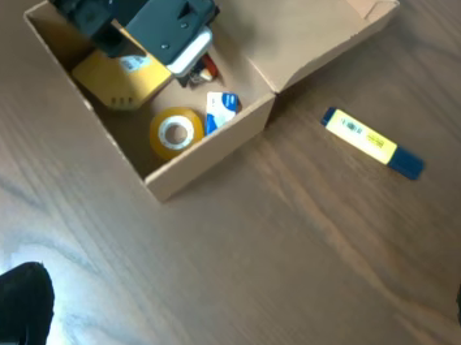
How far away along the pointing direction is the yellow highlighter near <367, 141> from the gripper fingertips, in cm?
33.5 cm

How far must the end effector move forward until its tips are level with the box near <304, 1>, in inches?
13.9 in

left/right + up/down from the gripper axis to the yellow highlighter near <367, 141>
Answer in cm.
Right by 12.2 cm, down by 11.4 cm

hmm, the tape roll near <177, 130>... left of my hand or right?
Left

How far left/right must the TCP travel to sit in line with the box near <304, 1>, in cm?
Right by 4.9 cm

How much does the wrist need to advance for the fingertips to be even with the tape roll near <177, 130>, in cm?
33.1 cm

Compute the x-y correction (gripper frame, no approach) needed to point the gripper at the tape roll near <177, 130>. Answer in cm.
Left by 7.7 cm, down by 10.1 cm

